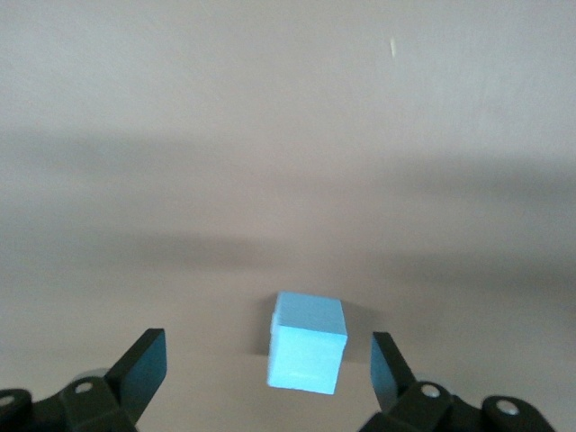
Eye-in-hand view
Judging from the image, how far is point [406, 283] from the blue block seen at [308, 354]? Answer: The segment joining point [406, 283] and the blue block seen at [308, 354] has a length of 11 cm.
how far point [236, 180] from point [259, 38] Answer: A string stretched from point [236, 180] to point [259, 38] would measure 11 cm.
closer one? point [25, 346] / point [236, 180] Answer: Of point [25, 346] and point [236, 180], the one in front from the camera's view is point [236, 180].
Could you tell me how far apart point [390, 76] and point [226, 142] really are? Answer: The distance of point [390, 76] from point [226, 142] is about 14 cm.
Depth reading at the blue block seen at [308, 354]? Answer: The distance from the camera to the blue block seen at [308, 354] is 27 cm.
Give me the depth of point [259, 38]. Answer: The estimated depth of point [259, 38] from the camera is 26 cm.
By what amount is point [203, 229] deeper than point [390, 76]? Answer: Taking point [390, 76] as the reference, point [203, 229] is farther away by 4 cm.
